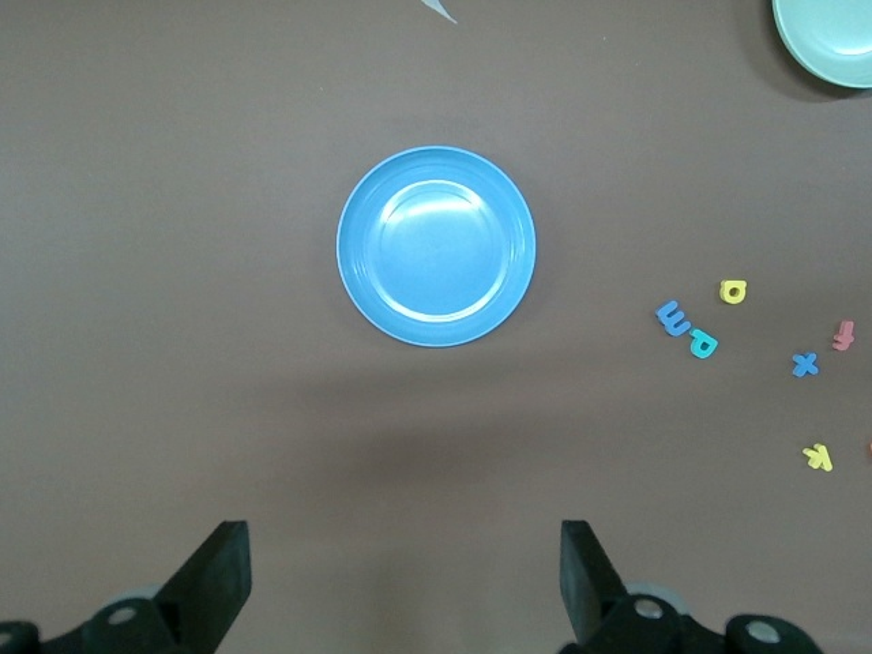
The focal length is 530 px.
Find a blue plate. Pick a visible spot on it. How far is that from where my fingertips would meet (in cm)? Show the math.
Where the fingertips would meet: at (407, 532), depth ≈ 16.4 cm
Blue plate: at (438, 237), depth ≈ 53.8 cm
Ahead = object depth - fingertip depth = 53.8 - 16.4 = 37.4 cm
Right of the fingertips ≈ 0.8 cm
Down from the fingertips ≈ -15.9 cm
Distance = √(ahead² + right² + down²) = √(37.4² + 0.8² + (-15.9)²) = 40.6 cm
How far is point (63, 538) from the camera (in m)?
0.59
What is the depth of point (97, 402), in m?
0.56
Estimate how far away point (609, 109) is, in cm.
53.1
